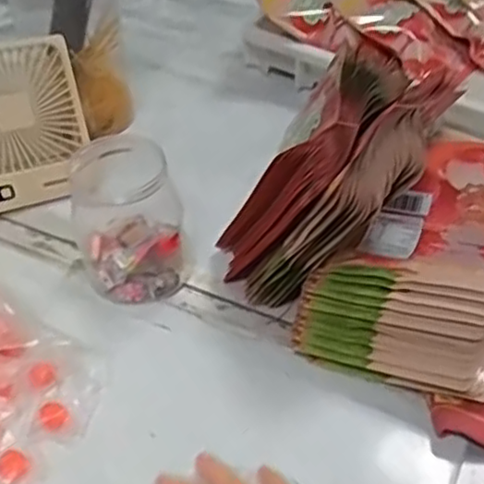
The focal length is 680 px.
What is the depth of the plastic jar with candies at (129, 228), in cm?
62.7
